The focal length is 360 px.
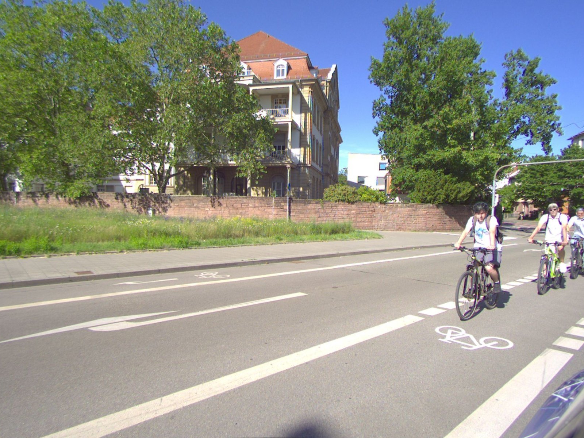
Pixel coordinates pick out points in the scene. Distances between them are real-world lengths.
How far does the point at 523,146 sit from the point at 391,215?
12.7 meters

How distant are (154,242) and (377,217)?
68.4 ft

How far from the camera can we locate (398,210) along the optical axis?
1179 inches

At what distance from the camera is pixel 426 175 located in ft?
105

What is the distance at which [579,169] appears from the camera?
238 feet

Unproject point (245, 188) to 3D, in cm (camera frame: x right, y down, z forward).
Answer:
(-555, -340, 4250)

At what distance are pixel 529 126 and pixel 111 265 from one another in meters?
33.3

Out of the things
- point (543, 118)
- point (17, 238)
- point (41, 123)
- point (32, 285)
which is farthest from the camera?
point (41, 123)

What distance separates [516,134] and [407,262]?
26115 millimetres

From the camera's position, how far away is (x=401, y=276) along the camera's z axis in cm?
920

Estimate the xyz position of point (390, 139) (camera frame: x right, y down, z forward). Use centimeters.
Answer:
(1036, -802, 3878)

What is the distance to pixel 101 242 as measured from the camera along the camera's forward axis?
39.5 ft

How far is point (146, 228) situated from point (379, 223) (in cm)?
2033

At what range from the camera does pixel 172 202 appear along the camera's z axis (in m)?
30.3

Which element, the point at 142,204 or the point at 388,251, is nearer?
the point at 388,251

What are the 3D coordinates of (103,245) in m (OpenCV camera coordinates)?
(-5.97, 0.80, 11.21)

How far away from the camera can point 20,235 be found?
35.2ft

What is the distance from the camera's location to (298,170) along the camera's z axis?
134 ft

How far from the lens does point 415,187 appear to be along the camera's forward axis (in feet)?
117

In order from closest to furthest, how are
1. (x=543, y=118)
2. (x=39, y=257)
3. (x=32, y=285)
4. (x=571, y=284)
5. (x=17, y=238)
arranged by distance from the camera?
(x=32, y=285)
(x=571, y=284)
(x=39, y=257)
(x=17, y=238)
(x=543, y=118)

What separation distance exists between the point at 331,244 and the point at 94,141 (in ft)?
64.9

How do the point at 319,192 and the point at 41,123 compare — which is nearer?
the point at 41,123

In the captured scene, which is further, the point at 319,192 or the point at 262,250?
the point at 319,192
